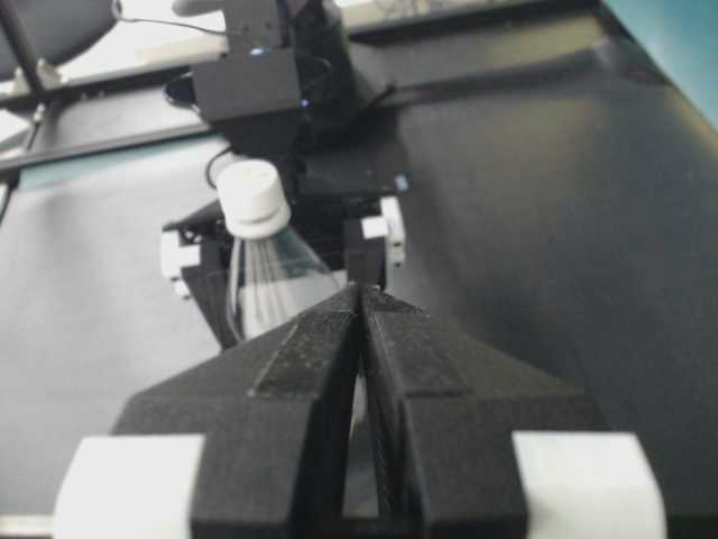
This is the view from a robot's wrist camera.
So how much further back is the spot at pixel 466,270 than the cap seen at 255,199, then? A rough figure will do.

approximately 226mm

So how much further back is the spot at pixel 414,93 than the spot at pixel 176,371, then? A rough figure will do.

approximately 261mm

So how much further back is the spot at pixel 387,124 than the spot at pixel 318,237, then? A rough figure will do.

approximately 313mm

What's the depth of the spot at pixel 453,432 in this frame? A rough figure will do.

approximately 80mm

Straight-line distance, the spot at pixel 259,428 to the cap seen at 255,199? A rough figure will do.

approximately 281mm

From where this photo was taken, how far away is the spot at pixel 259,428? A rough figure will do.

approximately 82mm

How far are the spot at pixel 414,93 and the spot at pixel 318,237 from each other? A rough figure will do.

approximately 404mm

